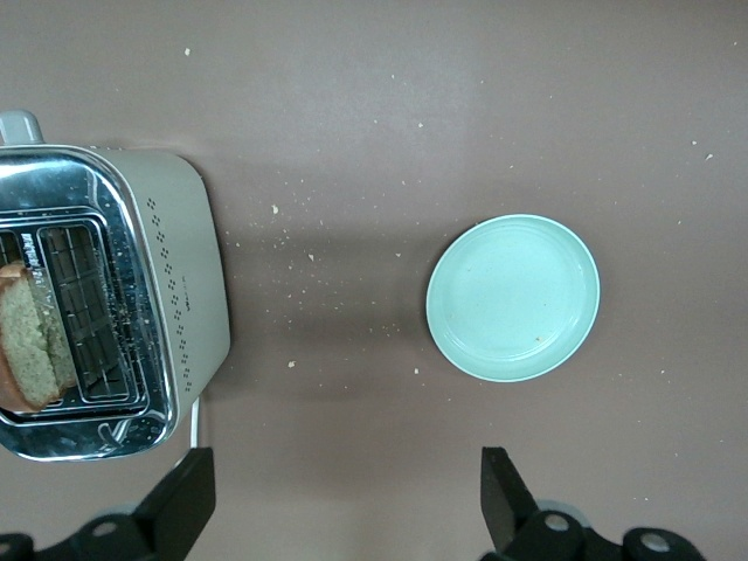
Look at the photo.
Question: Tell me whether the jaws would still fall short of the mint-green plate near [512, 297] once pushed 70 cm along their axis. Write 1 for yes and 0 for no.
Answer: 0

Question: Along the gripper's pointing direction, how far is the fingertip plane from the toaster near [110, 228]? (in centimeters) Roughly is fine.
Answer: 16 cm.

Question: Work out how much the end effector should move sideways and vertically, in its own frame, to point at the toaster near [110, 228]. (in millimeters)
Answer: Left: 180 mm, up: 89 mm.

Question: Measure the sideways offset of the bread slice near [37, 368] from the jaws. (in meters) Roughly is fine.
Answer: Left: 0.24 m.

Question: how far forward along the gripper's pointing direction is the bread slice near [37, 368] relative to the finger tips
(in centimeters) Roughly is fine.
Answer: 16 cm.

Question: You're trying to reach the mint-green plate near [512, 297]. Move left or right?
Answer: Right.

